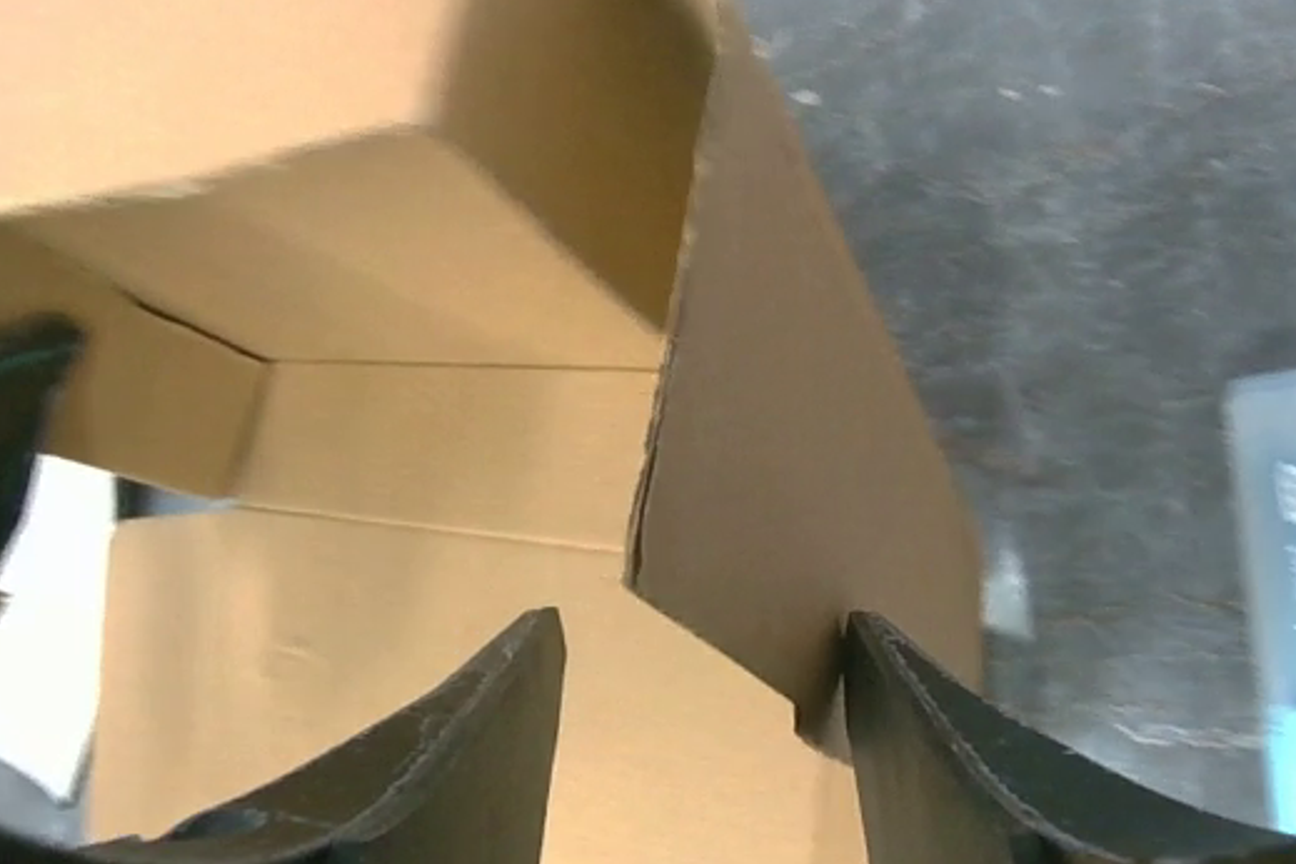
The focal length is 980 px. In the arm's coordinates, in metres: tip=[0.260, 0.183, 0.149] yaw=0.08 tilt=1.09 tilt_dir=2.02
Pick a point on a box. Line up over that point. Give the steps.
Box: at (450, 438)
Going straight down, the gripper lands at: (964, 621)
Offset right in the image: about -0.181 m
Offset up in the image: about 0.063 m
Image right, in the arm's axes = (cos(yaw), sin(yaw)) = (cos(0.08), sin(0.08)) = (0.997, 0.080)
Image up, in the arm's axes = (-sin(yaw), cos(yaw)) = (-0.080, 0.997)
Move = offset right * image right + offset up * image up = -0.181 * (0.997, 0.080) + 0.063 * (-0.080, 0.997) = (-0.185, 0.048) m
Target = tip + move = (0.260, 0.183) + (-0.185, 0.048) = (0.075, 0.231) m
Length of the move = sqrt((-0.185)^2 + 0.048^2) = 0.191 m
Lined up to begin with (within 0.02 m)? 0.191 >= 0.02, so no
